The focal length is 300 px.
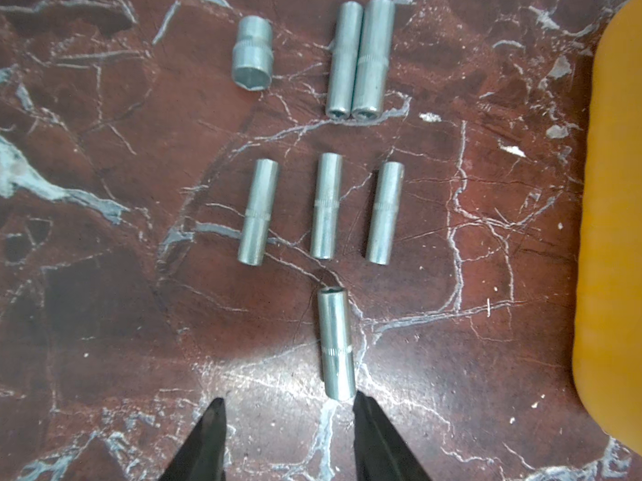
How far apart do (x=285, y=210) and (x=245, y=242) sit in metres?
0.03

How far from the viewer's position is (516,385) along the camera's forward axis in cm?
17.9

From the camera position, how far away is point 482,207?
0.17 m

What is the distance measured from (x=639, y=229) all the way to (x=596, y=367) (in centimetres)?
6.7

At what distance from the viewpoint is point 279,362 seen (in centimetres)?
15.1

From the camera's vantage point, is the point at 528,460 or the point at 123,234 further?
the point at 528,460

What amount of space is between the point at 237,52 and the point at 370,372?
0.16 metres

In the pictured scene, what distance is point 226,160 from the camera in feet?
0.47

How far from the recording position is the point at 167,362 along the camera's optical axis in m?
0.14

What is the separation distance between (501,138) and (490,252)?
2.25 inches

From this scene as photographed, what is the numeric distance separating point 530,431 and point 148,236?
22.5 centimetres

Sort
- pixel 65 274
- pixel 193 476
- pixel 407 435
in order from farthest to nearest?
pixel 407 435
pixel 65 274
pixel 193 476

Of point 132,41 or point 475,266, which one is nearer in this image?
point 132,41

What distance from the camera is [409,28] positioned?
0.16 meters

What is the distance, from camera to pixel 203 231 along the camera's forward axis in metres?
0.14

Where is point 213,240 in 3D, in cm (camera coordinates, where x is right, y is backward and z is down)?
(-5.2, -14.2, 0.0)

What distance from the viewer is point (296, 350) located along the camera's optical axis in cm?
15.2

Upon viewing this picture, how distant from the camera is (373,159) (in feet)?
0.52

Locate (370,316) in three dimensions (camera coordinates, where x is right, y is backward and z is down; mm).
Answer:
(25, -160, 37)

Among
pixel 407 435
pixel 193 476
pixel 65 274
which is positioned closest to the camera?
pixel 193 476

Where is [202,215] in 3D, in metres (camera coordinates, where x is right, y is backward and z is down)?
(-0.057, -0.140, -0.011)

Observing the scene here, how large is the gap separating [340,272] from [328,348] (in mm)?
35
